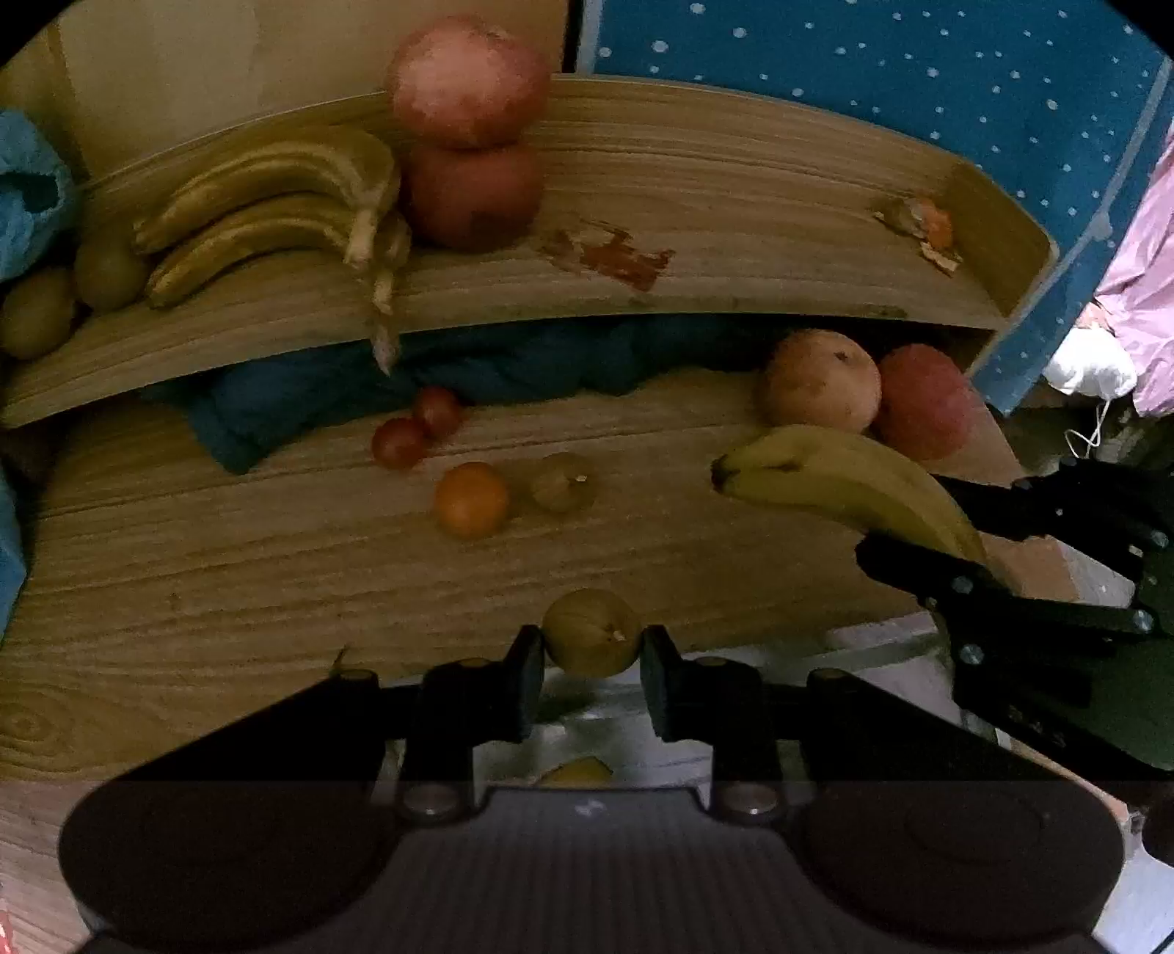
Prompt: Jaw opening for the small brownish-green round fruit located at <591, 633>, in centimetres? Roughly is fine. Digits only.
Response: 3

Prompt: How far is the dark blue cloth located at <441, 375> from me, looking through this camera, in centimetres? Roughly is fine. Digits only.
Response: 25

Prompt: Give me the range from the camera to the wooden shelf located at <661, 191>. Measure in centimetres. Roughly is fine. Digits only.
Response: 28

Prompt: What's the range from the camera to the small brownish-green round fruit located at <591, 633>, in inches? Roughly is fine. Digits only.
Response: 6

